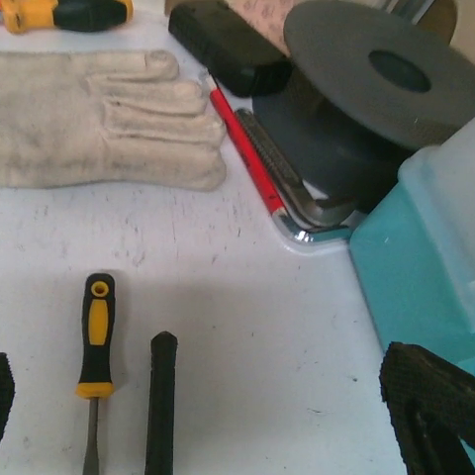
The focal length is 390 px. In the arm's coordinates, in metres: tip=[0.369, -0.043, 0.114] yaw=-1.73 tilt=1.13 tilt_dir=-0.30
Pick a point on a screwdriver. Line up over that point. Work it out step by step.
Screwdriver: pixel (95, 385)
Spot straight below the gripper: (130, 436)
Gap right in the image ≈ -0.018 m
Gap up in the image ≈ 0.018 m
Image right, in the arm's axes = (cos(yaw), sin(yaw)) = (cos(-1.73), sin(-1.73)) = (-0.159, -0.987)
Image up, in the arm's axes = (-sin(yaw), cos(yaw)) = (0.987, -0.159)
Move = gap right × image right + gap up × image up = -0.018 × (-0.159, -0.987) + 0.018 × (0.987, -0.159) = (0.021, 0.015) m
Target = tip + move = (0.369, -0.043) + (0.021, 0.015) = (0.390, -0.028) m
Distance to move = √(0.021² + 0.015²) = 0.026 m
Lined up already (within 0.02 m)? 0.026 ≥ 0.02, so no
